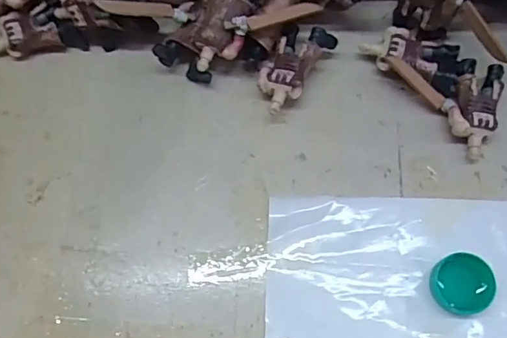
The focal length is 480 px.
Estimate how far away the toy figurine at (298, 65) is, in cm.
29.8
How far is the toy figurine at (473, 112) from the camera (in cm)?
28.7
